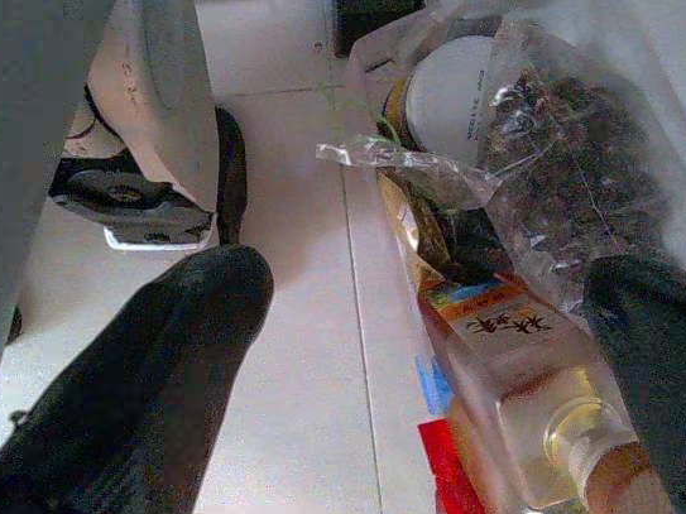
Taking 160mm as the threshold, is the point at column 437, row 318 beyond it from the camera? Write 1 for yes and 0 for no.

1

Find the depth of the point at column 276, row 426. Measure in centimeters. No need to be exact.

61cm from the camera.

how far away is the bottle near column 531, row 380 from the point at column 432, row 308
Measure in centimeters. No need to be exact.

About 10cm.

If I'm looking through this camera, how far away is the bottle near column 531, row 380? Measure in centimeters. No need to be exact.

Approximately 22cm.

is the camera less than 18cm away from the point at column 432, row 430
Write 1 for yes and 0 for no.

0

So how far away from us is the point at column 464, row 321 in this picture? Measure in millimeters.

Around 289mm.

